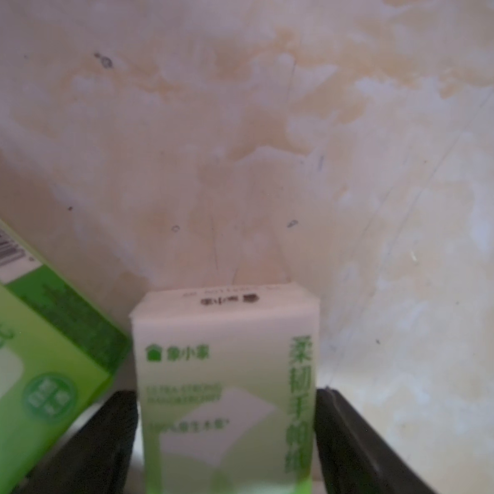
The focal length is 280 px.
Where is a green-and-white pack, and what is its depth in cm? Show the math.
Location: (224, 344)
Opposite edges: (138, 391), (315, 391)
Apparent size = 315 - 138 = 177 px
True size ≈ 4.6 cm
Distance = focal length × true size / apparent size = 280 × 4.6 / 177 = 7.3 cm
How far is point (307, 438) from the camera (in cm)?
7.7
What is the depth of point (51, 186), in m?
0.086
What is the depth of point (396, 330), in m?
0.109
